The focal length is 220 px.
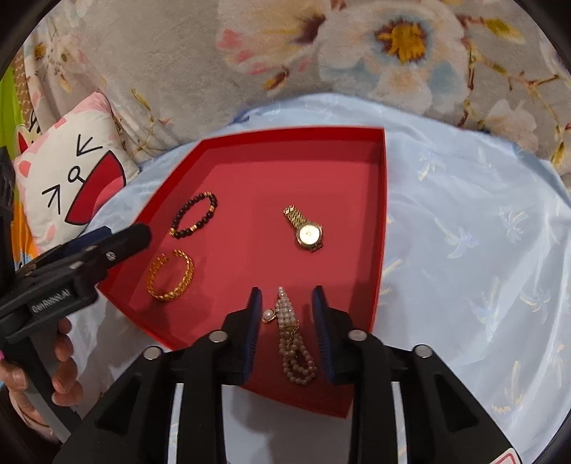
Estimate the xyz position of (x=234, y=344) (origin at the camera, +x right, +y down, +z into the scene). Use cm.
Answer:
(-2.0, 4.0, 7.7)

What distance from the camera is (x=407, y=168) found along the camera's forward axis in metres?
0.208

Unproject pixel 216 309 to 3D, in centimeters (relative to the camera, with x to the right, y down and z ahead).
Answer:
(-5.9, 5.9, 17.4)

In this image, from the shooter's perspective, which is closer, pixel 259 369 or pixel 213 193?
pixel 259 369

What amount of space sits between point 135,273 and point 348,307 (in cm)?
22.4

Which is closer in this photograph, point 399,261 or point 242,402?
point 242,402

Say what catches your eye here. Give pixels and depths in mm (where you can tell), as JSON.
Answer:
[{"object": "red tray", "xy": [382, 200]}, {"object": "cartoon cat pillow", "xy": [71, 178]}, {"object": "gold bangle", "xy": [170, 276]}, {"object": "pearl bracelet", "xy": [293, 339]}, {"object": "gold watch", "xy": [305, 230], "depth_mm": 185}, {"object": "dark bead bracelet", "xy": [195, 219]}]

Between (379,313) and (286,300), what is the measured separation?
6.9cm

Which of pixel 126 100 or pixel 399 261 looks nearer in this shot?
pixel 399 261

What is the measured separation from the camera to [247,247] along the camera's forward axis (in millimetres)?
204

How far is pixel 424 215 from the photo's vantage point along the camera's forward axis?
0.184m

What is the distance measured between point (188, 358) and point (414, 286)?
159 millimetres

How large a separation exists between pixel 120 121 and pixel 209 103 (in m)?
0.309

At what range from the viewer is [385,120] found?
23.7cm

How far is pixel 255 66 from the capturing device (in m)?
0.253

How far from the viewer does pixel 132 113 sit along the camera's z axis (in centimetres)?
35.3

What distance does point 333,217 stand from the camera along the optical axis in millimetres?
200

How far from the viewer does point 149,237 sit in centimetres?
13.3
